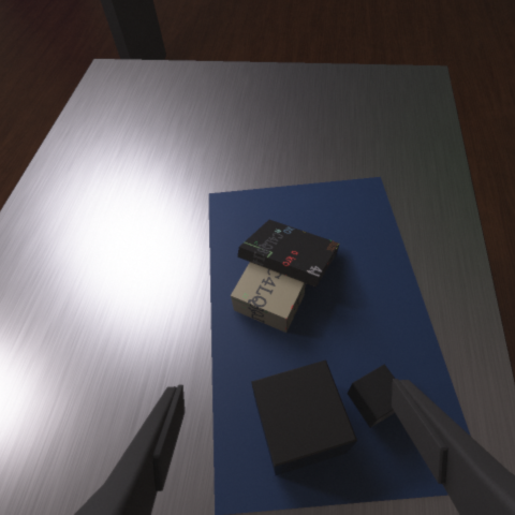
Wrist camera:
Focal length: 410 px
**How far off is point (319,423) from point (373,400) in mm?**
Approximately 56mm

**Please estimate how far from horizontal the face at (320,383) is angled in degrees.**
Approximately 0 deg

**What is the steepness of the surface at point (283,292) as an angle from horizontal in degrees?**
Approximately 0 deg

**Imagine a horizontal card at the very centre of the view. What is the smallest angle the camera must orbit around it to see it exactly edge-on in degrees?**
Approximately 56 deg

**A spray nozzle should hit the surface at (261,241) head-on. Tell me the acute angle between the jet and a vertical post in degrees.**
Approximately 27 deg

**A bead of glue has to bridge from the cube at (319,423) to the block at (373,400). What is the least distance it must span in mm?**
Approximately 18mm

